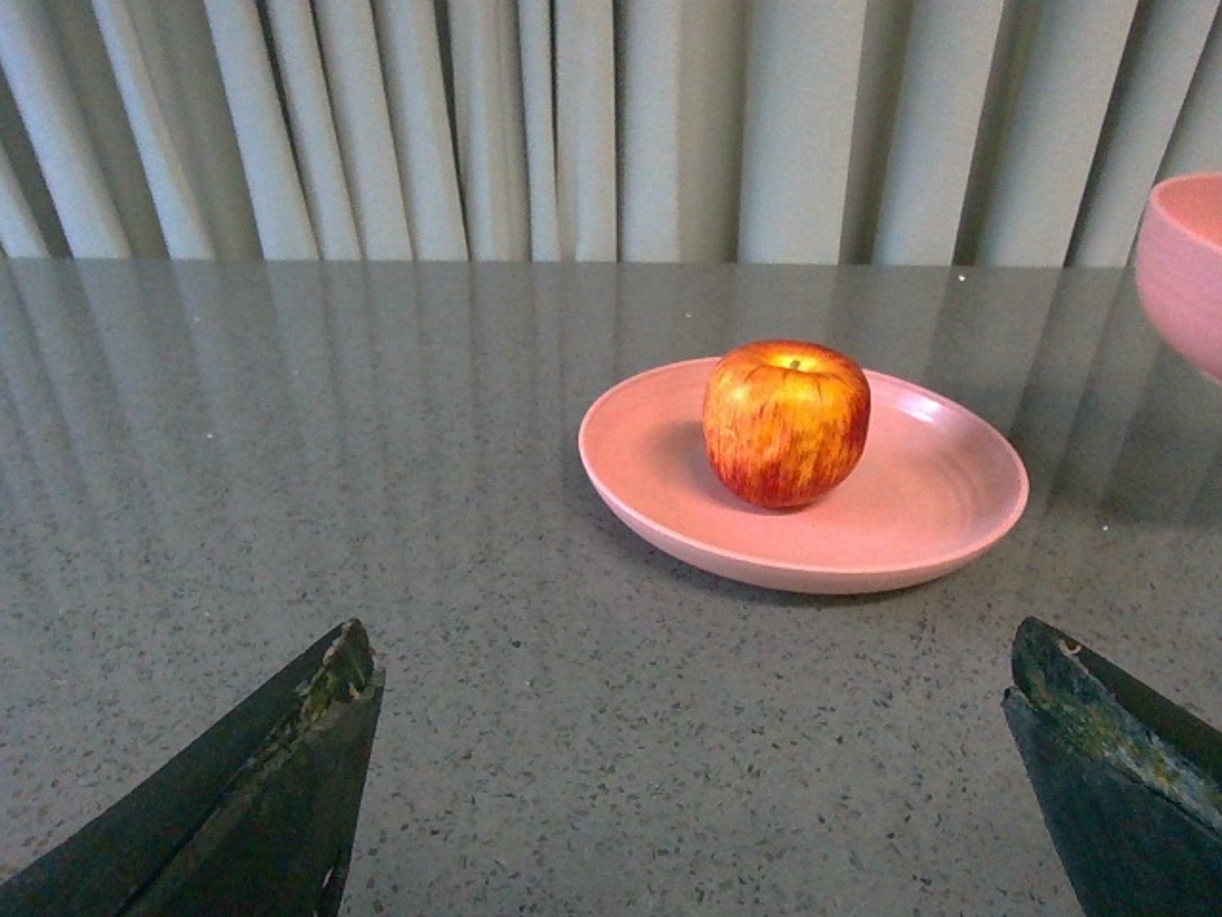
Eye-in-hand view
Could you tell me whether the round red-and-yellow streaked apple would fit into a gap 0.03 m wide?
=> No.
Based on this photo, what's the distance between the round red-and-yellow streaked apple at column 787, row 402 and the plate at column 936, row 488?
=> Approximately 0.100 m.
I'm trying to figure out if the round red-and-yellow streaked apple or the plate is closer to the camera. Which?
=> The round red-and-yellow streaked apple.
